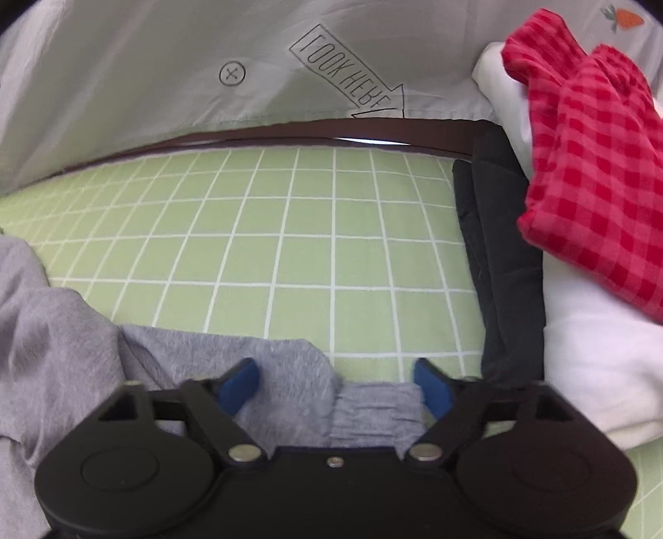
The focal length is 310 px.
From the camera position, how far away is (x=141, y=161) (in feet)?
0.957

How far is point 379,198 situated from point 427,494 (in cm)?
24.1

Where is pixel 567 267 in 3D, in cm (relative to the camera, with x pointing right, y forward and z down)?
(10.3, 11.2, -0.9)

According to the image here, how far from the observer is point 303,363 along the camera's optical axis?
137mm

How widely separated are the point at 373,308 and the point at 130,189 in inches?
10.83

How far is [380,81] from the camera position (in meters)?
0.244

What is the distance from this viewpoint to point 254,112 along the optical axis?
26.5cm

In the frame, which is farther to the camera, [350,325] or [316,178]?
[316,178]

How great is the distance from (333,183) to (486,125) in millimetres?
168

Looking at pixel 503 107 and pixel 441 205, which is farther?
pixel 441 205

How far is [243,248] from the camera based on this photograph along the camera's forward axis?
21.4 cm

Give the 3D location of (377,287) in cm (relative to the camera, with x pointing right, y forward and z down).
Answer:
(2.4, 19.9, 0.0)

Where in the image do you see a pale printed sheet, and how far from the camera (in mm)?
[165, 74], 221 mm

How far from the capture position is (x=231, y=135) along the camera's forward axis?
0.960 ft

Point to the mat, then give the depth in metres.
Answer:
[289,231], 0.226 metres

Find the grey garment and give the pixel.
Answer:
(45,331)

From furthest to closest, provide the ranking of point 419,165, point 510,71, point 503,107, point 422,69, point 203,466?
point 419,165, point 422,69, point 503,107, point 510,71, point 203,466

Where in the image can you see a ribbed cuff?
(373, 406)

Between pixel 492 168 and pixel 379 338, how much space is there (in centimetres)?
17.2

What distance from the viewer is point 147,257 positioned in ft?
0.676

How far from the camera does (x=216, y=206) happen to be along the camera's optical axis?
242 mm
